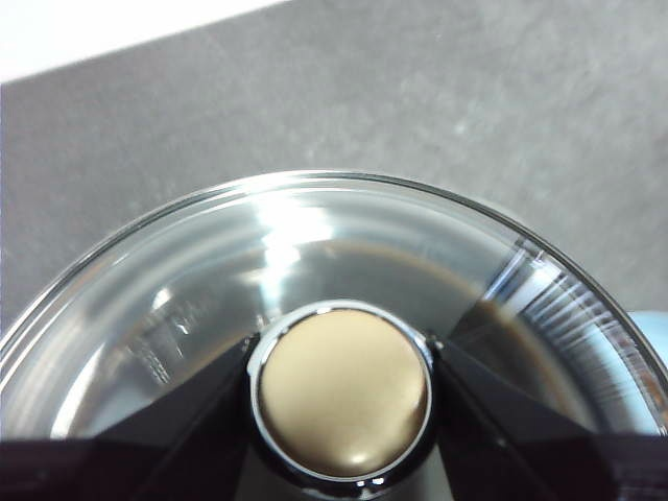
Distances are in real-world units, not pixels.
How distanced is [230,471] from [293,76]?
0.465 metres

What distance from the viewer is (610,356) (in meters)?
0.146

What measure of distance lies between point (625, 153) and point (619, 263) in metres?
0.138

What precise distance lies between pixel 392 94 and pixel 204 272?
0.383m

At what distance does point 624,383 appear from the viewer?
142 mm

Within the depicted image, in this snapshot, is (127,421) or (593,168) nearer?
(127,421)

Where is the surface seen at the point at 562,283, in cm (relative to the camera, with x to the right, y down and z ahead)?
(7.3, 1.1, 15.7)

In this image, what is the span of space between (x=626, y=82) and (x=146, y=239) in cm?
56.3

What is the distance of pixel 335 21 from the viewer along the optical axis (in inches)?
22.34

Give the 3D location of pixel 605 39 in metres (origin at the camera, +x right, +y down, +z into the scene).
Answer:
(0.323, -0.259, 0.581)

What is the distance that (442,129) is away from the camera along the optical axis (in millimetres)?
471

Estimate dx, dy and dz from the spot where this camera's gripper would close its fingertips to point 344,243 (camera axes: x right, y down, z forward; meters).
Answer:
(0.001, -0.030, 0.044)

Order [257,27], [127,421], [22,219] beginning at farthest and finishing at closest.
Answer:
[257,27] > [22,219] > [127,421]

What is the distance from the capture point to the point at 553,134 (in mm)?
477

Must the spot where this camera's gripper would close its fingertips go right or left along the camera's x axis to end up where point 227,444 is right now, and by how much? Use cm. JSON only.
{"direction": "left", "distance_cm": 2.4}

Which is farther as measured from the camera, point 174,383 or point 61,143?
point 61,143

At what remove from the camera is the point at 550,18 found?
0.599m

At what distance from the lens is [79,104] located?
1.498 feet

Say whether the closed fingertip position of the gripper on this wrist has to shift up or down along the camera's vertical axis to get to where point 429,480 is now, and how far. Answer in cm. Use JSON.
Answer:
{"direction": "down", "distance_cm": 2.8}

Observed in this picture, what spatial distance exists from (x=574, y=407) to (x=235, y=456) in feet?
0.340

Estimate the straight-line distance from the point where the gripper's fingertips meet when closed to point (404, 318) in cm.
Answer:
5.3

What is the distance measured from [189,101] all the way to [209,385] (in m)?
0.430

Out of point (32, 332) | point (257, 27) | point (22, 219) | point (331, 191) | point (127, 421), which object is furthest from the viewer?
point (257, 27)

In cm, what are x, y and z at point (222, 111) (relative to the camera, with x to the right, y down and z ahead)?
(-11.6, -13.7, 46.5)

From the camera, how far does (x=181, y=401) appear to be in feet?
0.299

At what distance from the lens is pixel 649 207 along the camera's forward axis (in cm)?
43.0

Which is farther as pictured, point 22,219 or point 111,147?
point 111,147
